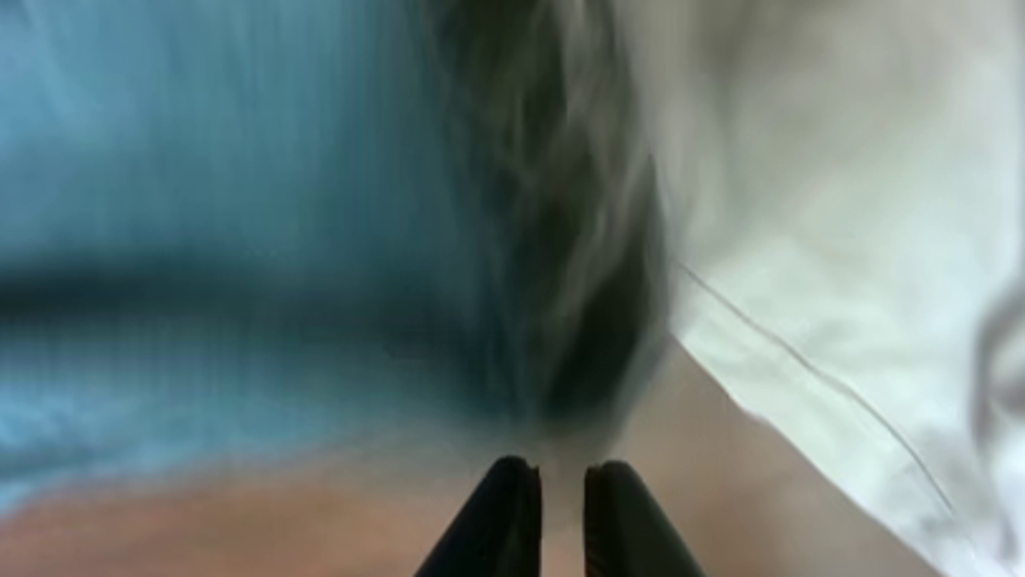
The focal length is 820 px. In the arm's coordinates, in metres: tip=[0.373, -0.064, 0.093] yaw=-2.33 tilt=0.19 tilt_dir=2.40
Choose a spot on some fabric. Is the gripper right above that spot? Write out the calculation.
Fabric: pixel (137, 254)
Spot straight below the gripper: (560, 109)
Offset right in the image ~ -0.104 m
Offset up in the image ~ -0.043 m
Image right, in the arm's axes = (cos(yaw), sin(yaw)) = (cos(-2.33), sin(-2.33)) = (-0.688, -0.725)
Image up, in the arm's axes = (-sin(yaw), cos(yaw)) = (0.725, -0.688)
Move = offset right * image right + offset up * image up = -0.104 * (-0.688, -0.725) + (-0.043) * (0.725, -0.688) = (0.040, 0.105) m
Target = tip + move = (0.373, -0.064) + (0.040, 0.105) = (0.413, 0.041) m
Length of the move = sqrt(0.040**2 + 0.105**2) = 0.112 m
Lined up (within 0.02 m)? 0.112 >= 0.02, so no
